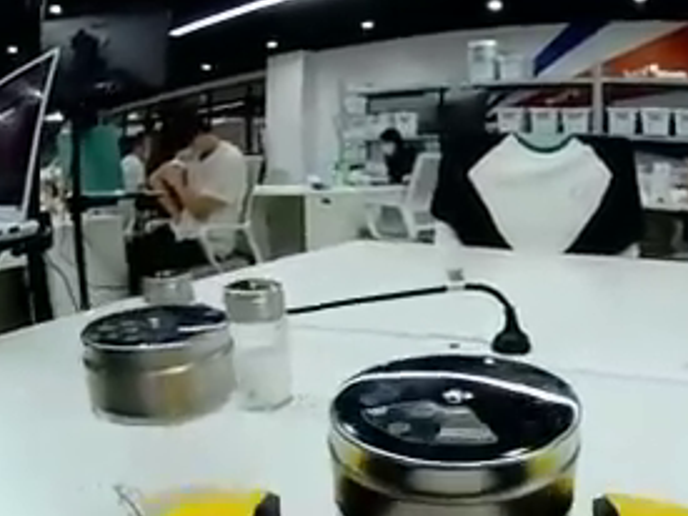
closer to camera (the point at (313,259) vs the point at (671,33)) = point at (313,259)
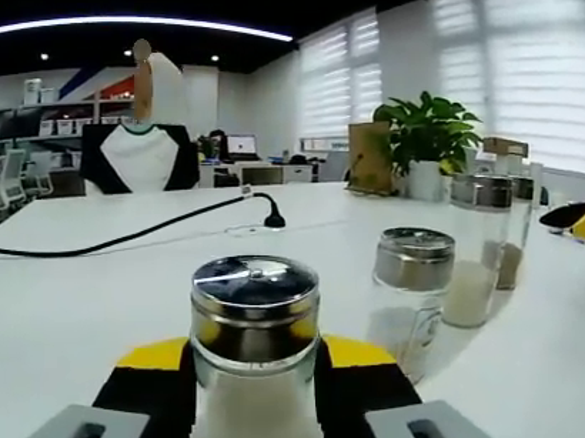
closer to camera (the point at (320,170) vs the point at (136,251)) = point at (136,251)
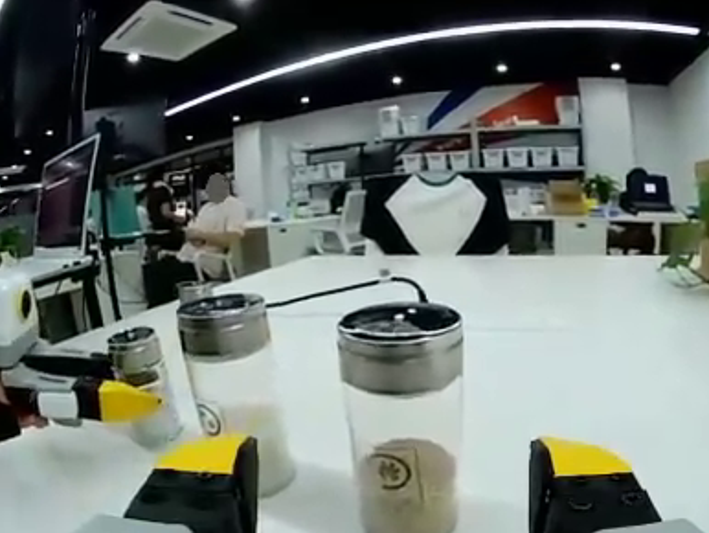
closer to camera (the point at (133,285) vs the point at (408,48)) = point at (133,285)
